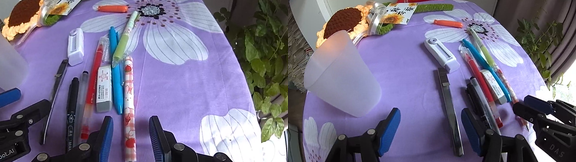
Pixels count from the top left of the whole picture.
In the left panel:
For this image, determine the depth of the eraser at pixel (104,89).

6.0 inches.

